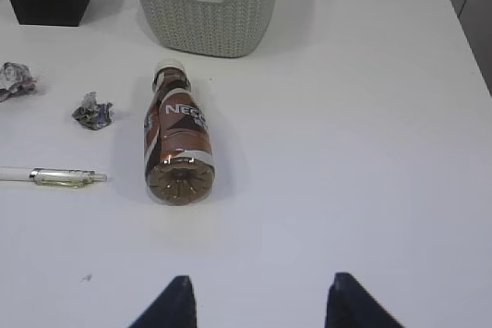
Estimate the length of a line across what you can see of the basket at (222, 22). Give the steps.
Real size ≈ 13.9 cm
Edge pixels: (148, 22), (269, 22)
Apparent size = 269 − 148 = 121 px
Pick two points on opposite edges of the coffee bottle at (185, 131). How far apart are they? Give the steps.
Real size ≈ 5.3 cm
Edge pixels: (145, 133), (207, 131)
Apparent size = √((207 − 145)² + (133 − 131)²) = 62 px
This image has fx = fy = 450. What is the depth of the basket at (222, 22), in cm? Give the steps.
Distance from the camera = focal length × real size / apparent size = 450 × 13.9 / 121 = 51.7 cm
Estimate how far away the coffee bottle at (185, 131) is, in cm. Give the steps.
Distance from the camera = focal length × real size / apparent size = 450 × 5.3 / 62 = 38.5 cm
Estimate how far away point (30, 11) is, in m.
0.546
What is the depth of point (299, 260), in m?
0.376
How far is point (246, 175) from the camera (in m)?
0.429
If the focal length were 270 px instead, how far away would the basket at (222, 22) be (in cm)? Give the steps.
Distance from the camera = focal length × real size / apparent size = 270 × 13.9 / 121 = 31.0 cm
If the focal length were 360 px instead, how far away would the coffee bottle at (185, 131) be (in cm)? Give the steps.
Distance from the camera = focal length × real size / apparent size = 360 × 5.3 / 62 = 30.8 cm
